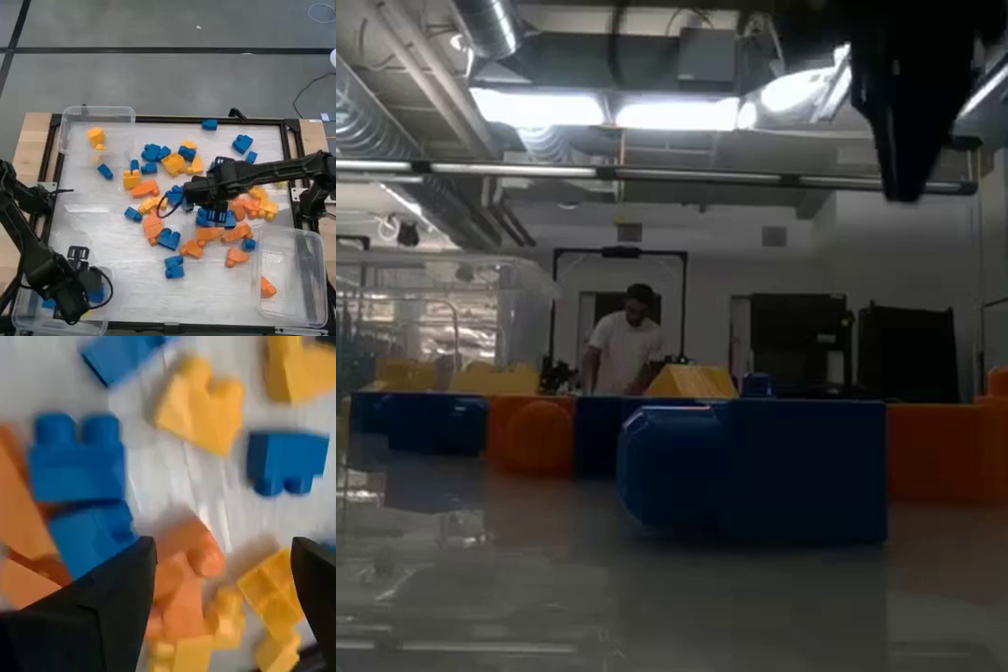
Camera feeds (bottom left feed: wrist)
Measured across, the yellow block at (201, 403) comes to 6.6 centimeters.
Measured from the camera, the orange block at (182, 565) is 25.9 centimeters away.
